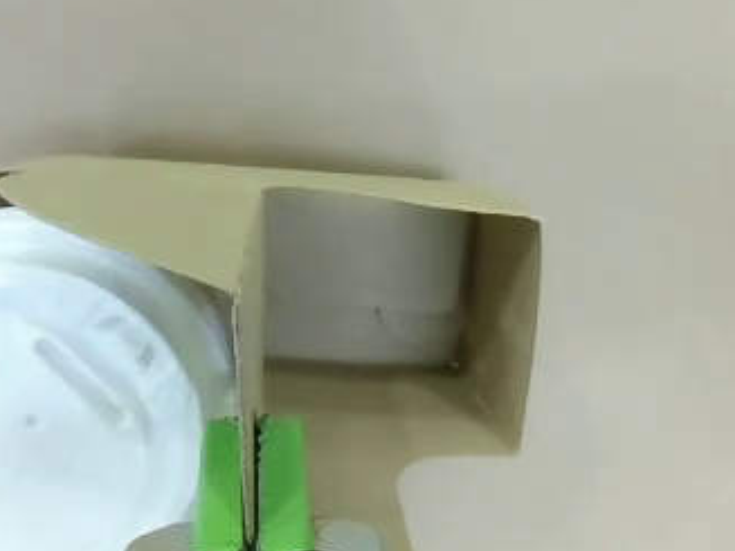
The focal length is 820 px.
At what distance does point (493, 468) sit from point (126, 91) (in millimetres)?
249

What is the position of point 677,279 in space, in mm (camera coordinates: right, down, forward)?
(155, 3, 386)

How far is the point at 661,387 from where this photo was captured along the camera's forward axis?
396mm

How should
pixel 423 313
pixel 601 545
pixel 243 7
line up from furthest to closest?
pixel 601 545 → pixel 423 313 → pixel 243 7

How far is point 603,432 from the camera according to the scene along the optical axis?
0.397 metres

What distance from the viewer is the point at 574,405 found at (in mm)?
392

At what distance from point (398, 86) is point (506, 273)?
9.4 cm

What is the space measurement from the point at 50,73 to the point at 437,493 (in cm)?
27.0

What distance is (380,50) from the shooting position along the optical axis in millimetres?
349

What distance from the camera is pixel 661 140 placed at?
37.2cm

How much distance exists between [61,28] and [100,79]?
0.030 meters

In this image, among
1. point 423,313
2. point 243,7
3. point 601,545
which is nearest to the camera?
point 243,7

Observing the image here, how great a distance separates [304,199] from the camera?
35.7 centimetres

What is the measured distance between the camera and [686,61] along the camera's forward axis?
366 mm

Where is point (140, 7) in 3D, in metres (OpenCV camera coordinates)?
(-0.097, -0.117, 0.333)

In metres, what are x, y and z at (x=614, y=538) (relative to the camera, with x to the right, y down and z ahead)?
(0.135, 0.139, 0.410)

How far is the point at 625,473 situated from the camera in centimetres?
40.3

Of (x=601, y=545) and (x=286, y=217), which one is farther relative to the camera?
(x=601, y=545)

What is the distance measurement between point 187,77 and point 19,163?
0.280ft

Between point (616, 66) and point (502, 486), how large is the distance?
209 mm

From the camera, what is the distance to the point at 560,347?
38.5 centimetres

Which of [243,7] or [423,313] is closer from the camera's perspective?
[243,7]

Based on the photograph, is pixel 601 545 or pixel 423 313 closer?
pixel 423 313
